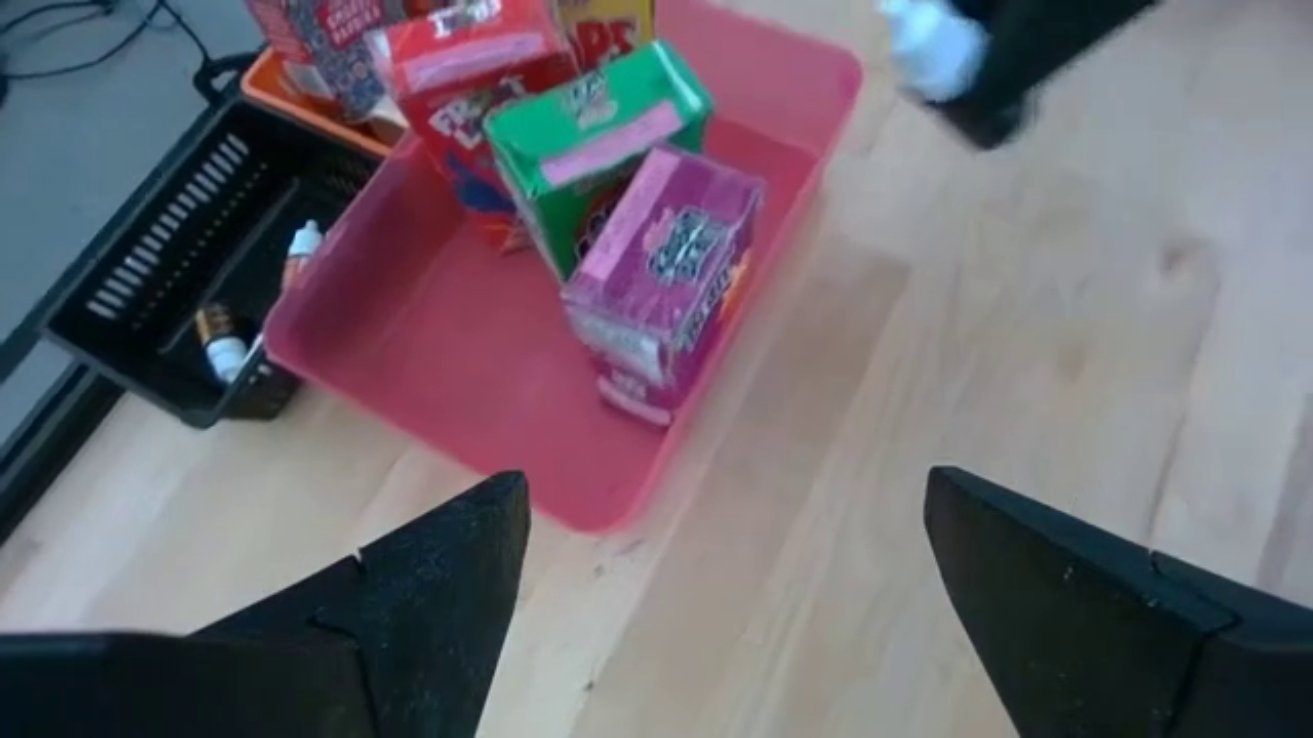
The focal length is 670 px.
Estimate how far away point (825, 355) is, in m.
0.334
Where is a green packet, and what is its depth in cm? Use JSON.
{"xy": [571, 136], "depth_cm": 24.0}
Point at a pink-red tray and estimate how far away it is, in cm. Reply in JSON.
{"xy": [417, 324], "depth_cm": 35.7}
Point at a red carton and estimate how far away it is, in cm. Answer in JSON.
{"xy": [472, 58], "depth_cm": 25.1}
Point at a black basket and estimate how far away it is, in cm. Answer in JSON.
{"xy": [257, 175], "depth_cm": 37.1}
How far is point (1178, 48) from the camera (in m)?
0.376
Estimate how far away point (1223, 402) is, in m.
0.310
